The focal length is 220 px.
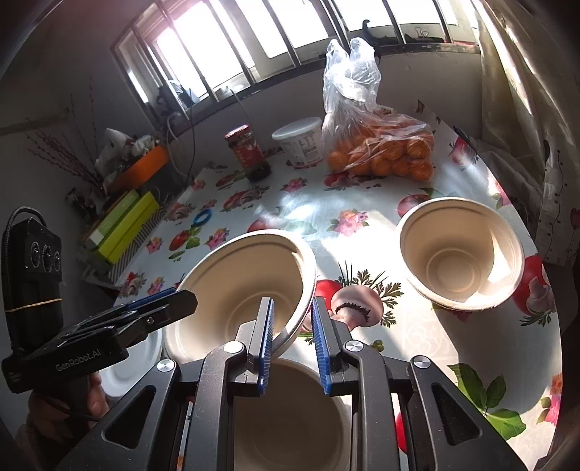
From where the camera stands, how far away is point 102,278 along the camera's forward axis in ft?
1.895

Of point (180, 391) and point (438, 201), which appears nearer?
point (180, 391)

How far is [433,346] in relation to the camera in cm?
15.0

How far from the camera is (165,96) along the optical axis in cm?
58.5

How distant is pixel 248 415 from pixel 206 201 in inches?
21.05

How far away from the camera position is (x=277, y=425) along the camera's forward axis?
0.153m

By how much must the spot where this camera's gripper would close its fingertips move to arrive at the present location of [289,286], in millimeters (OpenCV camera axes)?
(-1, -4, 49)

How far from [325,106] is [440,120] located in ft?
0.810

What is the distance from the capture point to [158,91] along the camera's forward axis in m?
0.586

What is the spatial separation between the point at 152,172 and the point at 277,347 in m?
0.778

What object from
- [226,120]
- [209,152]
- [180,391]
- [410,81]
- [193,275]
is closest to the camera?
[180,391]

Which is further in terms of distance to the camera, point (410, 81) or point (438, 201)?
point (410, 81)

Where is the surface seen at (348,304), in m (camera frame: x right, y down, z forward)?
(0.060, 0.059, 0.219)

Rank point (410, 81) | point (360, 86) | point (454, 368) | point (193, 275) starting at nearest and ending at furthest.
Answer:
point (454, 368), point (193, 275), point (360, 86), point (410, 81)

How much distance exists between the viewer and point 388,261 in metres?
0.232

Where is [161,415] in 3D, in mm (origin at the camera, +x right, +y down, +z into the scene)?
(-37, 48, 42)

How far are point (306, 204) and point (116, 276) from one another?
0.590 meters

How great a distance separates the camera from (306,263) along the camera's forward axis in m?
0.142

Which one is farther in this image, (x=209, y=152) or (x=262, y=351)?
(x=209, y=152)

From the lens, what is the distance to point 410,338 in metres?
0.165

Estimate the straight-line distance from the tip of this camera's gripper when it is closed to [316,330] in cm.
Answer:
3.3

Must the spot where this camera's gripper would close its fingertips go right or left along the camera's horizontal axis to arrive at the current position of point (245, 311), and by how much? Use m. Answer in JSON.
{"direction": "left", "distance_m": 0.042}

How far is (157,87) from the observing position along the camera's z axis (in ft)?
1.893

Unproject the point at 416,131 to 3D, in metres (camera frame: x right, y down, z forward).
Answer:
(0.203, -0.184, 0.280)

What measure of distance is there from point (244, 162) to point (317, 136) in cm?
18.1

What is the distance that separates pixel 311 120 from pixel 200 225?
350 mm

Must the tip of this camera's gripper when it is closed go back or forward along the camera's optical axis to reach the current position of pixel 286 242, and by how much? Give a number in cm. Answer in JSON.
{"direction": "forward", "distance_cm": 4.2}
